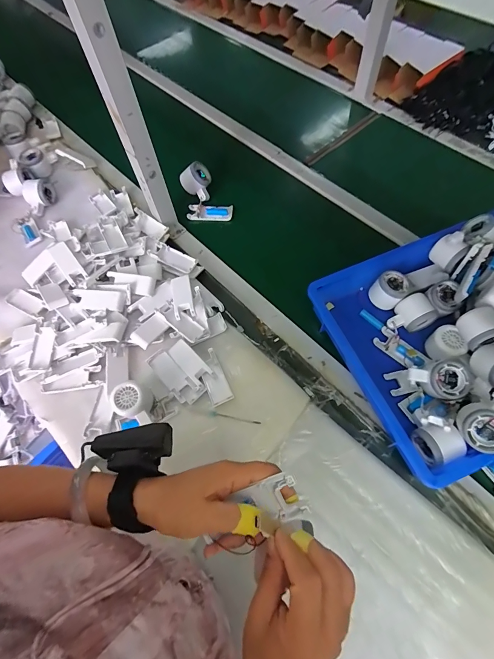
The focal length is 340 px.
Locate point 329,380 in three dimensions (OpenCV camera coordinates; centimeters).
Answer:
(14.5, 9.0, 59.4)

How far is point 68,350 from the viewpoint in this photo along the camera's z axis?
0.617 meters

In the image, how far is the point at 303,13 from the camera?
1136 mm

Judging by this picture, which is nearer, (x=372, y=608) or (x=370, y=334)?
(x=372, y=608)

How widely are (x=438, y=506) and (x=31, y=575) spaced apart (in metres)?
0.518

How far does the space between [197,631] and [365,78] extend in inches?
46.26

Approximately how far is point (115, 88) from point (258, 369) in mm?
497

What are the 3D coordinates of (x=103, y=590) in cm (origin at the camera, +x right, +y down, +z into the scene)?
(-10.1, 18.5, 23.8)

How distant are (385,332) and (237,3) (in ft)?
4.170

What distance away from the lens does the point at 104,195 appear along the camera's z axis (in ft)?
2.638

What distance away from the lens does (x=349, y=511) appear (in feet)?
1.640

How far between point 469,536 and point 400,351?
0.932 feet

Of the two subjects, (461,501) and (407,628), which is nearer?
(407,628)

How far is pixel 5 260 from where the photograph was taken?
0.755m

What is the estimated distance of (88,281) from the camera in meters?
0.643

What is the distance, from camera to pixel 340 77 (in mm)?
1009

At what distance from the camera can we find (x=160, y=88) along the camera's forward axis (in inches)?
37.30

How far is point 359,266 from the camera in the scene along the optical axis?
0.620 meters

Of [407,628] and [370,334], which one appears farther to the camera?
[370,334]

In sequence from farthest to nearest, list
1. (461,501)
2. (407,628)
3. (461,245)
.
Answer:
(461,245) > (461,501) > (407,628)

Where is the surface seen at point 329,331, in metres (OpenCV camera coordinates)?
(0.148, 0.004, 0.609)

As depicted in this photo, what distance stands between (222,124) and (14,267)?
0.640 meters

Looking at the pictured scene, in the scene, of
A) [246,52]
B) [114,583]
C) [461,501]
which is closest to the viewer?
[114,583]
